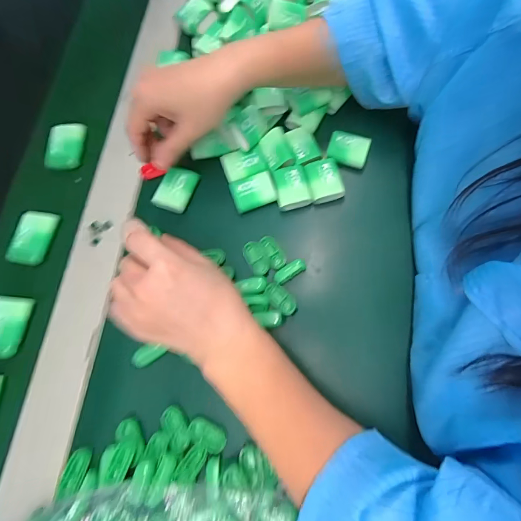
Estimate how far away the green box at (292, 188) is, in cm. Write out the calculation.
Endpoints: (286, 166), (297, 208)
Actual size ≈ 4.7 cm
Size in pixels = √((297 − 286)² + (208 − 166)²) = 43 px
Focal length ≈ 330 px
Depth = focal length × actual size / size in pixels = 330 × 4.7 / 43 = 36.1 cm
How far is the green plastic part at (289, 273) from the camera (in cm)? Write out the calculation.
Endpoints: (274, 281), (304, 261)
Actual size ≈ 3.5 cm
Size in pixels = √((304 − 274)² + (281 − 261)²) = 36 px
Depth = focal length × actual size / size in pixels = 330 × 3.5 / 36 = 32.1 cm
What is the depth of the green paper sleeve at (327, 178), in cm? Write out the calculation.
Endpoints: (318, 159), (330, 202)
Actual size ≈ 4.7 cm
Size in pixels = √((330 − 318)² + (202 − 159)²) = 45 px
Depth = focal length × actual size / size in pixels = 330 × 4.7 / 45 = 34.5 cm
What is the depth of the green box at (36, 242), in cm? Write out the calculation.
Endpoints: (42, 212), (21, 264)
Actual size ≈ 5.8 cm
Size in pixels = √((42 − 21)² + (264 − 212)²) = 56 px
Depth = focal length × actual size / size in pixels = 330 × 5.8 / 56 = 34.2 cm
